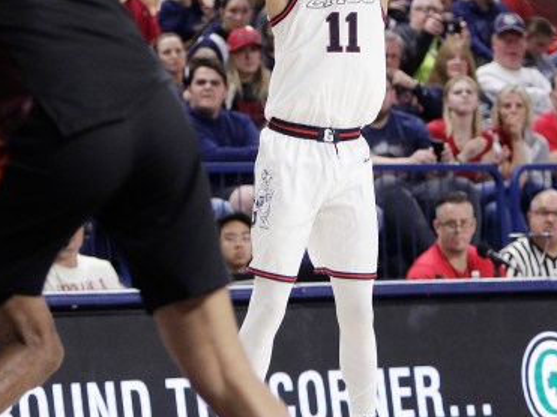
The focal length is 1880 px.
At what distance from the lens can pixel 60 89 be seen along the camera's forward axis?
4765 millimetres

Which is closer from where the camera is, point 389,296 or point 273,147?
point 273,147

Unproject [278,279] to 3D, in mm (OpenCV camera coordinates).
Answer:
(0, 332, 8825)

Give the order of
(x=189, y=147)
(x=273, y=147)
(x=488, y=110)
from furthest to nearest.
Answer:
(x=488, y=110)
(x=273, y=147)
(x=189, y=147)

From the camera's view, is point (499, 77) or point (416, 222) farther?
point (499, 77)

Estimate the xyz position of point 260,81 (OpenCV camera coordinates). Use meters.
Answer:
(-0.12, -0.88, 13.09)

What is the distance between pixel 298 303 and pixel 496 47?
4.37m

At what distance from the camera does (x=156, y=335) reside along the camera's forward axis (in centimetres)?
1025

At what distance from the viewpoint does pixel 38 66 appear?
478 cm

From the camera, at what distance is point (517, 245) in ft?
38.7

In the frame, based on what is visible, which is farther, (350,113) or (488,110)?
(488,110)

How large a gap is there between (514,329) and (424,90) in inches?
121

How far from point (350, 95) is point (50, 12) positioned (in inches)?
167

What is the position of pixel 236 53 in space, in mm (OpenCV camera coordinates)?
(-288, -1068, 12924)

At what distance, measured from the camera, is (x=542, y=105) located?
1444 cm

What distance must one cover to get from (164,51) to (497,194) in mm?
2409

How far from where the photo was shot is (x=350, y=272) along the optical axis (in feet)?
29.3

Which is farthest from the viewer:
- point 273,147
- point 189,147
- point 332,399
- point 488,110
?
point 488,110

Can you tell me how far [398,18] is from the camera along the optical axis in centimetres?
1530

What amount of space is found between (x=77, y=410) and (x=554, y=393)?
3135 millimetres

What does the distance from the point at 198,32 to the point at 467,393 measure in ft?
13.5

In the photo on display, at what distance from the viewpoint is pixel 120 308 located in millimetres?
10215

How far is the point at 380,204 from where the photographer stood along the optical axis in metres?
12.1
